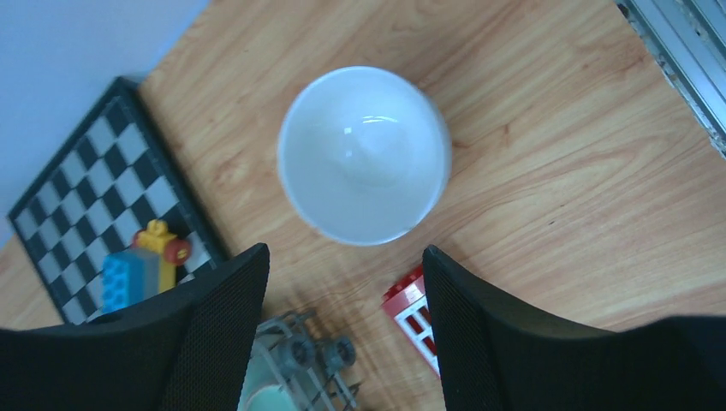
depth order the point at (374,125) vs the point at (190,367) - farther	The point at (374,125)
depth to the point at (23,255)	57.7 cm
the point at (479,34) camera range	28.7 cm
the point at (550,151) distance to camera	28.0 cm
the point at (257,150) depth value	38.1 cm
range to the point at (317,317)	38.3 cm
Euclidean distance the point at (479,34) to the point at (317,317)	30.2 cm
